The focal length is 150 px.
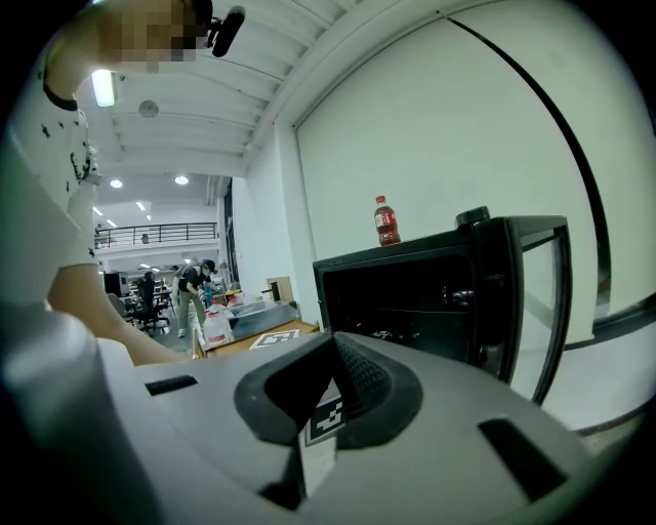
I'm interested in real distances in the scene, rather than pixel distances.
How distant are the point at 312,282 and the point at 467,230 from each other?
1172 millimetres

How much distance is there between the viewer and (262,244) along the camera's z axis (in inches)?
64.44

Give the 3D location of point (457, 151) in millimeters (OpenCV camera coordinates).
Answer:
(575, -491, 506)

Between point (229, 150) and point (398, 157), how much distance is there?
2355 millimetres

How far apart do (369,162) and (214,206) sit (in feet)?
22.039

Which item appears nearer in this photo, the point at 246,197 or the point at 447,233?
the point at 447,233

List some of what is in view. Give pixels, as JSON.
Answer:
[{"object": "fridge", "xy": [410, 298]}]

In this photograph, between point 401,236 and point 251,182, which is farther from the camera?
point 251,182

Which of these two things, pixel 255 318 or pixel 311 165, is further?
pixel 311 165

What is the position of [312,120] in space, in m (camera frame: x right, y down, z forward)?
(-0.190, -1.330, 1.196)

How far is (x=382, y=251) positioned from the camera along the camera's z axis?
0.258m

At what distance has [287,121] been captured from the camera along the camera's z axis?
1318mm

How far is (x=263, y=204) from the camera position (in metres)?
1.556

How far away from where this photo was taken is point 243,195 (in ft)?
7.089

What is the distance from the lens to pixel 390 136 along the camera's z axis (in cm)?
73.1

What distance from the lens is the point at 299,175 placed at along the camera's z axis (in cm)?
133.1

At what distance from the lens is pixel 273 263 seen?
1.468 metres

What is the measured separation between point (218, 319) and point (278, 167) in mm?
1732
